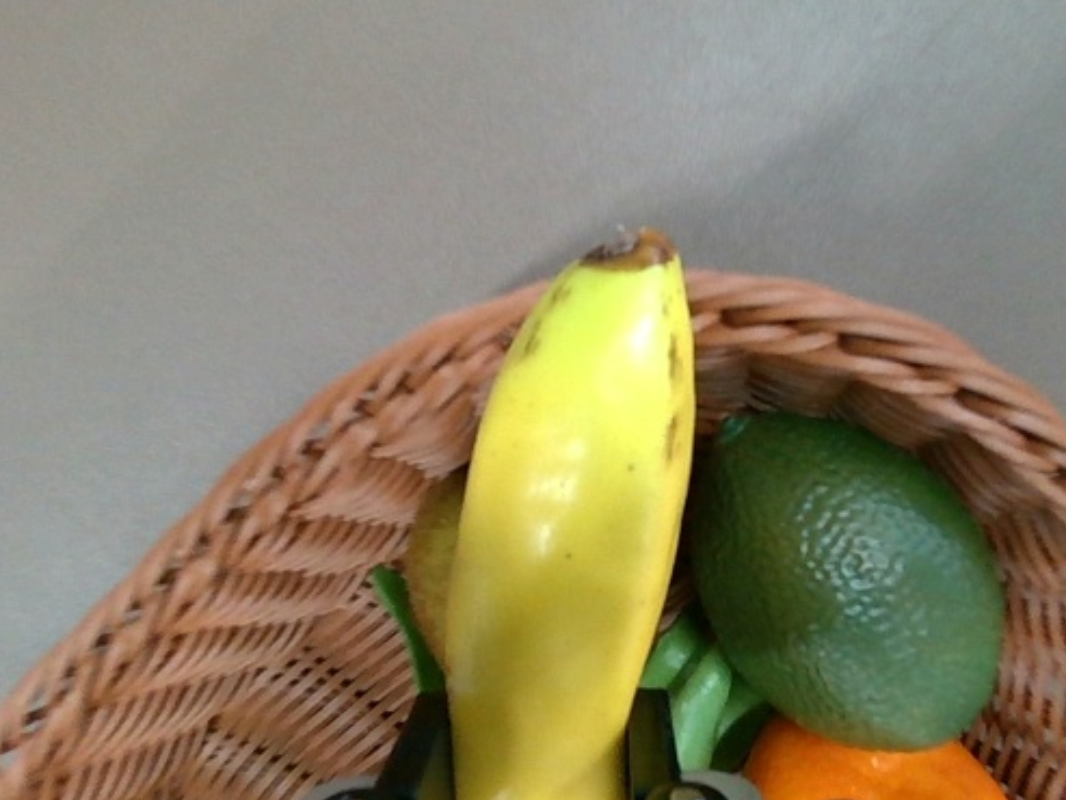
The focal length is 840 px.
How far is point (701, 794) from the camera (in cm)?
11.7
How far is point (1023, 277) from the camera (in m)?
0.231
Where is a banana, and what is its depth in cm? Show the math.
Position in the image: (563, 556)
Edges: (453, 570), (663, 601)
Size in pixels = sqrt((663 - 453)**2 + (601 - 570)**2) = 212 px
Actual size ~ 3.5 cm
Depth = focal length * actual size / size in pixels = 840 * 3.5 / 212 = 13.9 cm
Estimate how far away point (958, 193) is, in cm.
22.7
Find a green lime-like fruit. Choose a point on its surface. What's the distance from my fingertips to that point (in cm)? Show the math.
Where the fingertips would meet: at (540, 734), depth ~ 16.4 cm
Green lime-like fruit: at (842, 565), depth ~ 17.0 cm
Ahead = object depth - fingertip depth = 17.0 - 16.4 = 0.6 cm
Right of the fingertips ~ 6.1 cm
Down from the fingertips ~ -3.2 cm
Total distance = sqrt(ahead**2 + right**2 + down**2) = sqrt(0.6**2 + 6.1**2 + (-3.2)**2) = 6.9 cm
